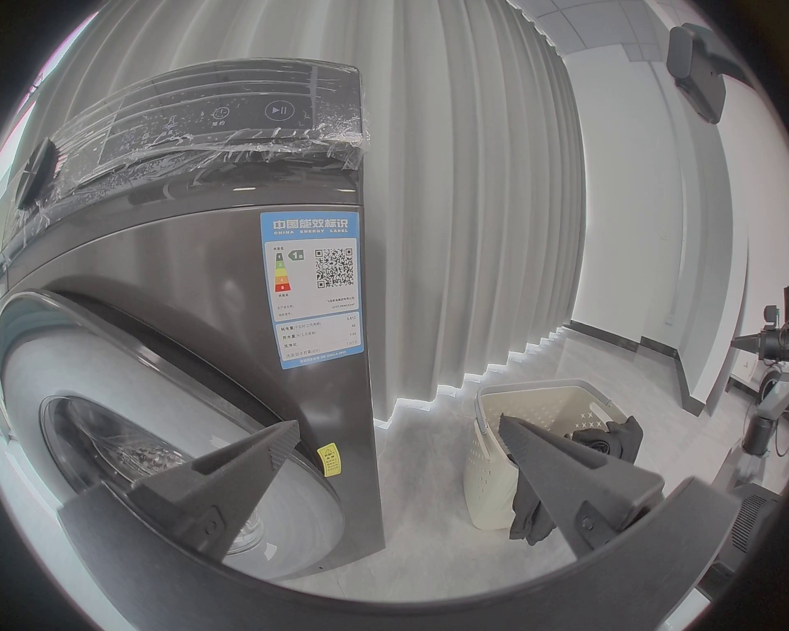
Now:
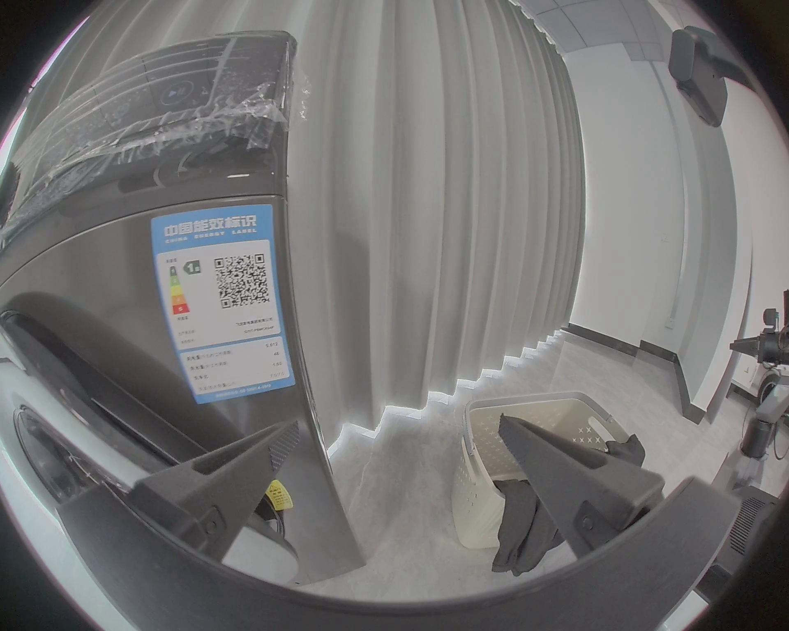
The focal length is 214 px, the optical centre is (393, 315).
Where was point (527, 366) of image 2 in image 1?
[530, 361]
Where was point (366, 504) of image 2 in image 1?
[382, 490]
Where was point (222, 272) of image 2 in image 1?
[321, 260]
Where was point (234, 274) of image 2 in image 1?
[330, 262]
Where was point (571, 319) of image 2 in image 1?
[573, 316]
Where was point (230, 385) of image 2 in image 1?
[314, 352]
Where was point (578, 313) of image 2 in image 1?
[580, 311]
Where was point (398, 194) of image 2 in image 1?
[410, 198]
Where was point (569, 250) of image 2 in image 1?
[570, 249]
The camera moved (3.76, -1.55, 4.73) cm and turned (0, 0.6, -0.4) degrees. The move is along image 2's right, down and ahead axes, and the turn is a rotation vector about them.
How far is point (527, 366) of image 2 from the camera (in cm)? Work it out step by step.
Same point in image 1: (530, 361)
Lens distortion: too large to triangulate
Estimated depth ≈ 121.2 cm
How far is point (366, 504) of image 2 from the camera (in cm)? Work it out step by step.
Same point in image 1: (382, 490)
Lens distortion: too large to triangulate
Estimated depth ≈ 49.8 cm
